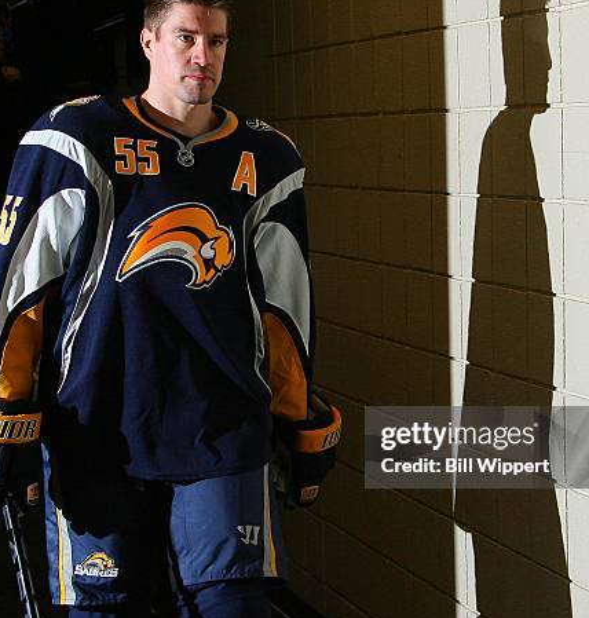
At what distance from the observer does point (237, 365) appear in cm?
264

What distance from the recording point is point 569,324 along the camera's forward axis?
105 inches

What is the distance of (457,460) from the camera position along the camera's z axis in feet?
10.3

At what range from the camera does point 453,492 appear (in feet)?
10.4

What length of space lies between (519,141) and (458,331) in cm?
48

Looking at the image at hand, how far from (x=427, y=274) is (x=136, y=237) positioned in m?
0.84

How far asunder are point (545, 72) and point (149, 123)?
73 centimetres

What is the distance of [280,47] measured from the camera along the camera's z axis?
13.2ft

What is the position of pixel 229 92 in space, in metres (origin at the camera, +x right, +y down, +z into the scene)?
(-0.20, -0.66, 4.45)

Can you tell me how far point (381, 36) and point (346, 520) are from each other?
1243mm

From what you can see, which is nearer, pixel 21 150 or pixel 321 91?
pixel 21 150

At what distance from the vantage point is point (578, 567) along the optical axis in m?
2.68

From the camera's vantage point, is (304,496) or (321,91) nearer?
(304,496)

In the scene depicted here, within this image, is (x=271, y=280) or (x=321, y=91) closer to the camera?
(x=271, y=280)

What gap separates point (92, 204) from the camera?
2.59 metres

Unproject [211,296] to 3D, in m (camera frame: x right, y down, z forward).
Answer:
(-0.15, -0.02, 2.64)

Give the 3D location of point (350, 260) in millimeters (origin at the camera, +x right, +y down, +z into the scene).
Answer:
(139, -120, 3631)

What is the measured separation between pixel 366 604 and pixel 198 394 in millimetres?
1234

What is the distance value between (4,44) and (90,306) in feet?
11.8

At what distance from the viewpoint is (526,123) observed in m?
2.76

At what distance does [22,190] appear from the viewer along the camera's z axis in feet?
8.50
